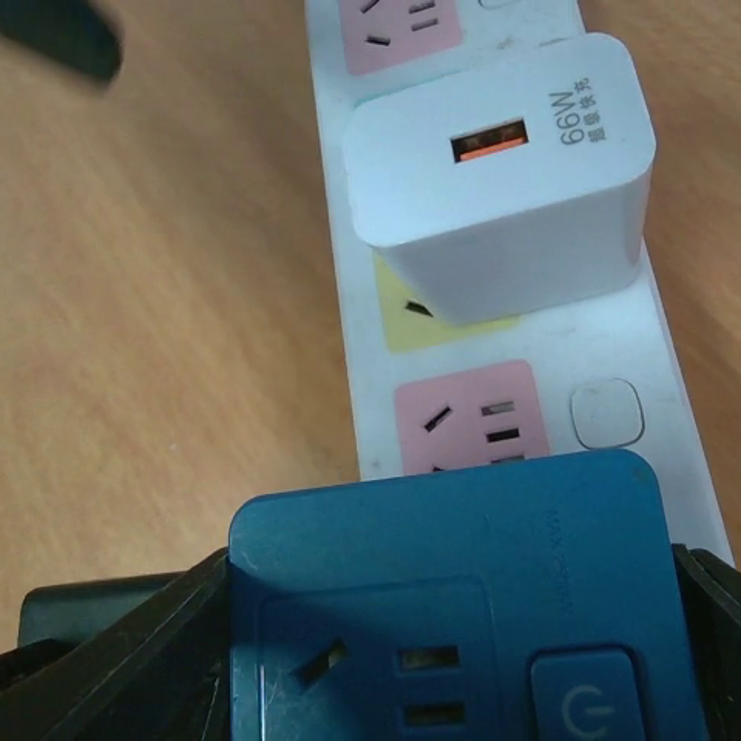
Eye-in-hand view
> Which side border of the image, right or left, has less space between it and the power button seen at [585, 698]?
right
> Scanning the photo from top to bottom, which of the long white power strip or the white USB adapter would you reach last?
the long white power strip
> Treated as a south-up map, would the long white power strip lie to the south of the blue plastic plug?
yes
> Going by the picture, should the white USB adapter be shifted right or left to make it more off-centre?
right
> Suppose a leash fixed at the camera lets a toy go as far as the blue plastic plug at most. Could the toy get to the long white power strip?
no
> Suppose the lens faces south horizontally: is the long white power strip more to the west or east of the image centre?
west
